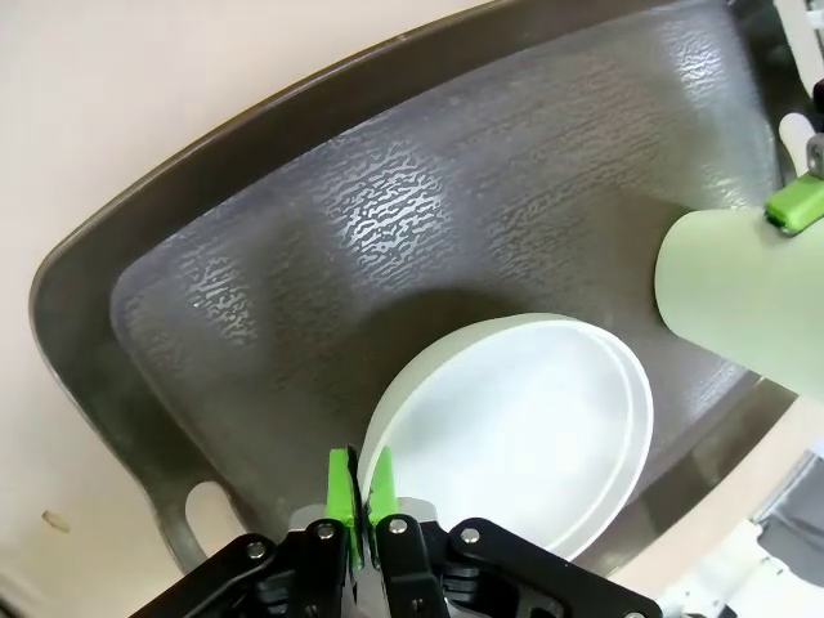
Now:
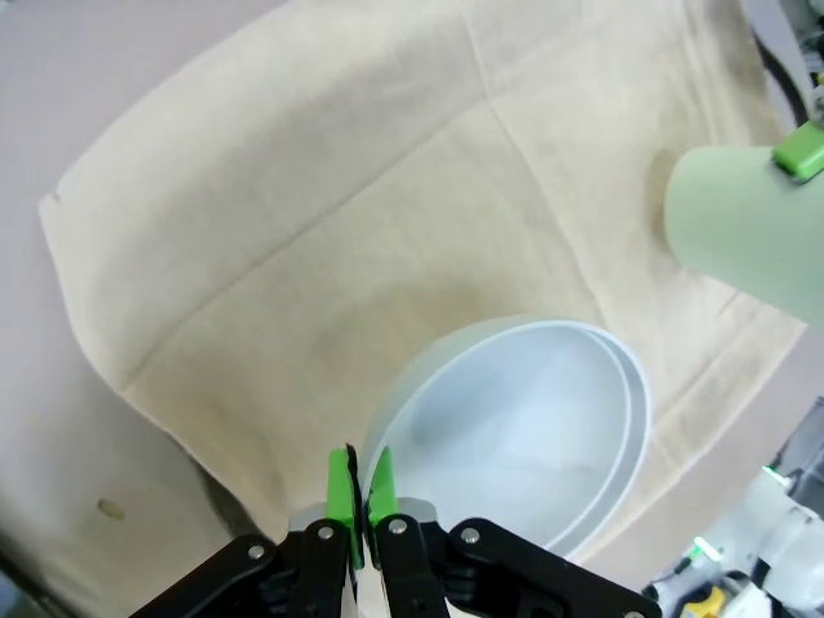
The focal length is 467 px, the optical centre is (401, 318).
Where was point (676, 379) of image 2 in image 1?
[677, 434]
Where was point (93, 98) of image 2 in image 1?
[68, 56]
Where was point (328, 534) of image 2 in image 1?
on the gripper
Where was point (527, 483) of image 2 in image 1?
hidden
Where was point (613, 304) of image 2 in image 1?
hidden
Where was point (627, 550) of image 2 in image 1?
hidden
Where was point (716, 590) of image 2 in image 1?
out of view
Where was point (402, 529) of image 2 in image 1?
on the gripper
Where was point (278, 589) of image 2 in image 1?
on the gripper
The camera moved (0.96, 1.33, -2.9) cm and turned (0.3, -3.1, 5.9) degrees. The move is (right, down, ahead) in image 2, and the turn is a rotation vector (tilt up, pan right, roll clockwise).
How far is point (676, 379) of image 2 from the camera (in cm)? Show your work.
Match in image 1: (677, 434)
Lens distortion: too large to triangulate
Estimated depth ≈ 25.3 cm
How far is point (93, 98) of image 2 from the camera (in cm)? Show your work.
Match in image 1: (68, 56)
Lens distortion: too large to triangulate
Estimated depth ≈ 15.7 cm
